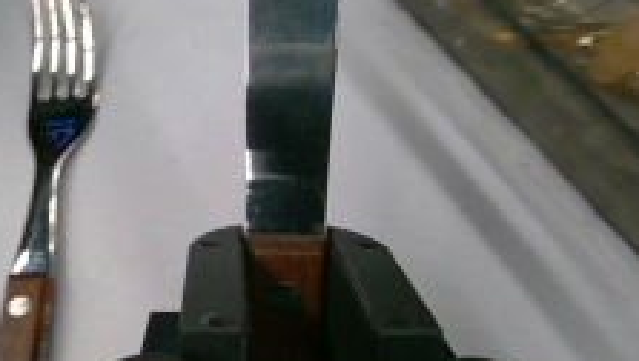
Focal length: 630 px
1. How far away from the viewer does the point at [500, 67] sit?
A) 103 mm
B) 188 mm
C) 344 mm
B)
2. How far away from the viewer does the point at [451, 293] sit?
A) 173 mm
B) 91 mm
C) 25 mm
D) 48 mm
A)
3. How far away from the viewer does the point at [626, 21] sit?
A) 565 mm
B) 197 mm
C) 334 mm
B)
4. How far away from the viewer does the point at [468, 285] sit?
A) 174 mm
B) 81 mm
A)
